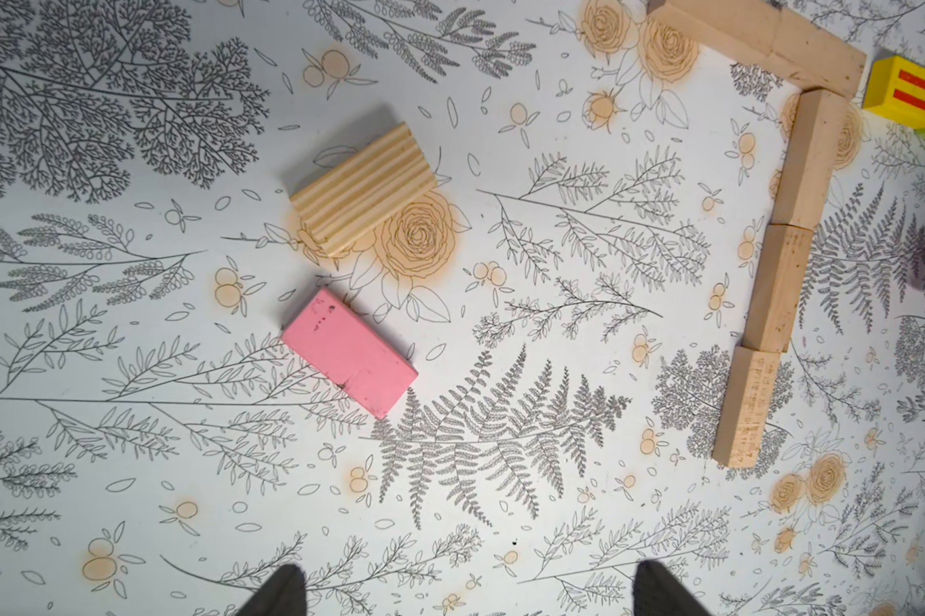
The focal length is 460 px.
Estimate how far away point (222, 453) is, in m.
0.216
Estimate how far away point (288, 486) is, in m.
0.229
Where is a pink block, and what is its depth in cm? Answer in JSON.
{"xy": [349, 351], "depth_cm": 21.2}
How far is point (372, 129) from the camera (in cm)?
21.2
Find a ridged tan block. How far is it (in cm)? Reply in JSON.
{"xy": [363, 199], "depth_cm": 20.2}
